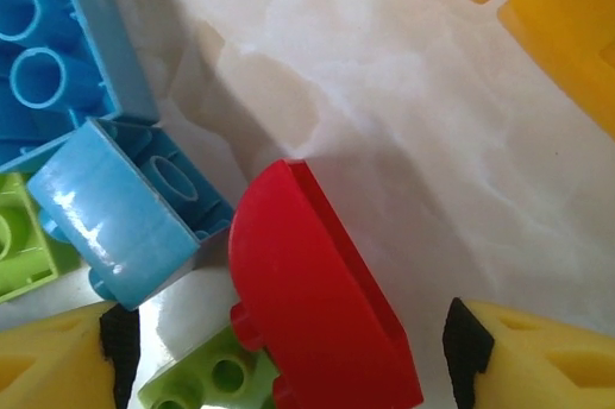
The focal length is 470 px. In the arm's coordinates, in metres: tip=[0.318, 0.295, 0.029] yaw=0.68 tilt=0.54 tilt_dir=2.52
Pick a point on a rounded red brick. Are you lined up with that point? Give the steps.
Rounded red brick: pixel (318, 303)
Where the gripper would land: (291, 324)
Gap right in the picture ≈ 0.006 m
Gap up in the picture ≈ 0.008 m
Picture right, in the arm's axes = (cos(yaw), sin(yaw)) = (cos(0.68), sin(0.68)) = (0.778, 0.629)
Picture up, in the arm's axes = (-sin(yaw), cos(yaw)) = (-0.629, 0.778)
Move = gap right × picture right + gap up × picture up = 0.006 × (0.778, 0.629) + 0.008 × (-0.629, 0.778) = (0.000, 0.010) m
New position = tip + move = (0.318, 0.295) + (0.000, 0.010) = (0.318, 0.305) m
Length of the move = √(0.000² + 0.010²) = 0.010 m
Lined up (within 0.02 m)? 0.010 < 0.02, so yes
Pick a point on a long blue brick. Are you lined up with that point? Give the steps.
Long blue brick: pixel (20, 12)
Where the gripper would land: (291, 324)
Gap right in the picture ≈ -0.060 m
Gap up in the picture ≈ 0.066 m
Picture right, in the arm's axes = (cos(yaw), sin(yaw)) = (cos(0.68), sin(0.68)) = (0.778, 0.629)
Picture up, in the arm's axes = (-sin(yaw), cos(yaw)) = (-0.629, 0.778)
Move = gap right × picture right + gap up × picture up = -0.060 × (0.778, 0.629) + 0.066 × (-0.629, 0.778) = (-0.088, 0.014) m
New position = tip + move = (0.318, 0.295) + (-0.088, 0.014) = (0.230, 0.309) m
Length of the move = √((-0.088)² + 0.014²) = 0.089 m
Lined up (within 0.02 m)? 0.089 ≥ 0.02, so no
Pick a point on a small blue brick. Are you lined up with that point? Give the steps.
Small blue brick: pixel (127, 214)
Where the gripper would land: (291, 324)
Gap right in the picture ≈ -0.028 m
Gap up in the picture ≈ 0.023 m
Picture right, in the arm's axes = (cos(yaw), sin(yaw)) = (cos(0.68), sin(0.68)) = (0.778, 0.629)
Picture up, in the arm's axes = (-sin(yaw), cos(yaw)) = (-0.629, 0.778)
Move = gap right × picture right + gap up × picture up = -0.028 × (0.778, 0.629) + 0.023 × (-0.629, 0.778) = (-0.036, 0.000) m
New position = tip + move = (0.318, 0.295) + (-0.036, 0.000) = (0.282, 0.295) m
Length of the move = √((-0.036)² + 0.000²) = 0.036 m
Lined up (within 0.02 m)? 0.036 ≥ 0.02, so no
